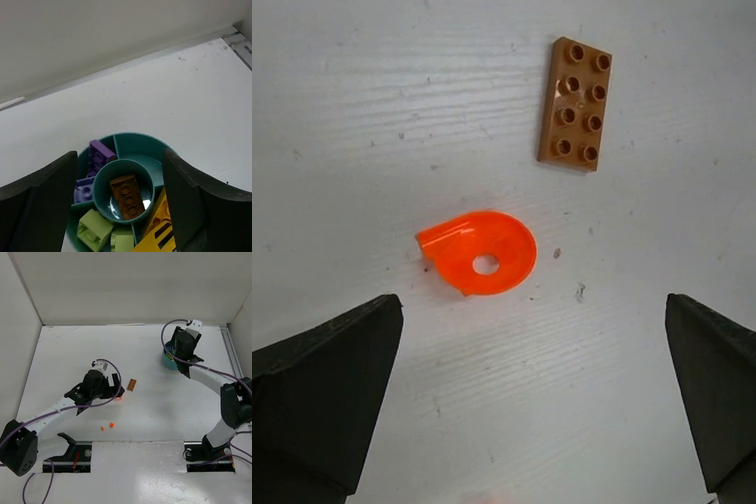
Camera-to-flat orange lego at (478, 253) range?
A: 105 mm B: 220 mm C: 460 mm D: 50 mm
B
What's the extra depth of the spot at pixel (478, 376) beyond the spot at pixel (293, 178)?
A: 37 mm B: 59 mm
A
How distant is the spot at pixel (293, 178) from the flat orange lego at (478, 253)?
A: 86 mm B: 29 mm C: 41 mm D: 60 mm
A
